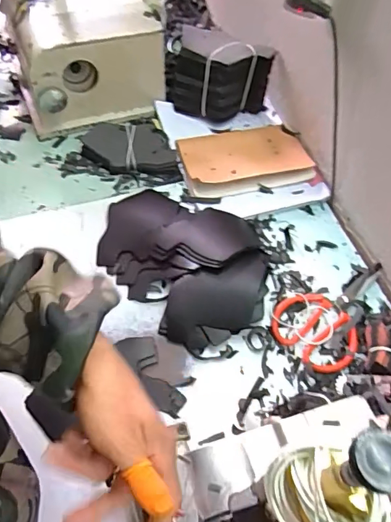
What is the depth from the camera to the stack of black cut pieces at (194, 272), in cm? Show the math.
Edges: (126, 197), (248, 328)
Actual size across the view ≈ 25.5 cm
Apparent size = √((248 − 126)² + (328 − 197)²) = 179 px
Focal length ≈ 450 px
Depth = focal length × actual size / apparent size = 450 × 25.5 / 179 = 64.1 cm
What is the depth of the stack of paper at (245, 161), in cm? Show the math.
Edges: (183, 173), (306, 151)
Actual size across the view ≈ 20.8 cm
Apparent size = √((306 − 183)² + (173 − 151)²) = 125 px
Depth = focal length × actual size / apparent size = 450 × 20.8 / 125 = 74.9 cm
